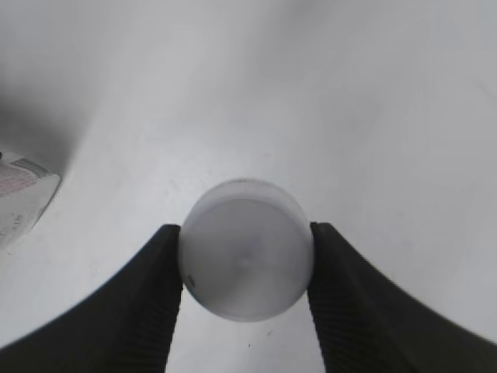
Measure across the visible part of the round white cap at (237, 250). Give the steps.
Real size: about 3.8 cm
Endpoints: (178, 250), (313, 250)
Size in pixels = 313 - 178 = 135 px
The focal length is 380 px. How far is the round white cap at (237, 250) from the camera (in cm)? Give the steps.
Depth = focal length * real size / size in pixels = 380 * 3.8 / 135 = 10.7 cm
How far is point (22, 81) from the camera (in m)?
0.256
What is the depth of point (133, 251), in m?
0.283
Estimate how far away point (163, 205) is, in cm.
27.8
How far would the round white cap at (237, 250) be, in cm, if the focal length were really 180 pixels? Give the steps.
Depth = focal length * real size / size in pixels = 180 * 3.8 / 135 = 5.1 cm
